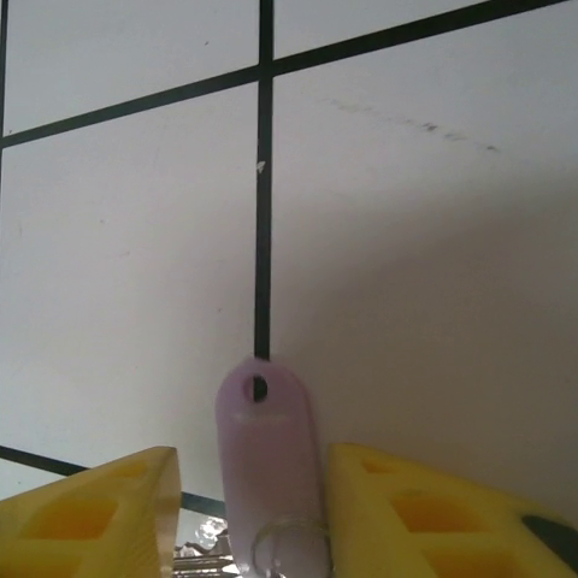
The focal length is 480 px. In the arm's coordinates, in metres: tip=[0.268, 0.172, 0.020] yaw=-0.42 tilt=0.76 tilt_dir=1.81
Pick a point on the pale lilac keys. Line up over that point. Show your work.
Pale lilac keys: at (264, 428)
Where the gripper would land: (271, 461)
Gap right in the picture ≈ -0.002 m
Gap up in the picture ≈ 0.007 m
Picture right, in the arm's axes = (cos(yaw), sin(yaw)) = (cos(-0.42), sin(-0.42)) = (0.913, -0.408)
Picture up, in the arm's axes = (-sin(yaw), cos(yaw)) = (0.408, 0.913)
Move = gap right × picture right + gap up × picture up = -0.002 × (0.913, -0.408) + 0.007 × (0.408, 0.913) = (0.001, 0.007) m
Goal = tip + move = (0.268, 0.172) + (0.001, 0.007) = (0.269, 0.179) m
Length of the move = √(0.001² + 0.007²) = 0.007 m
Lined up before moving (within 0.02 m)? 0.007 < 0.02, so yes
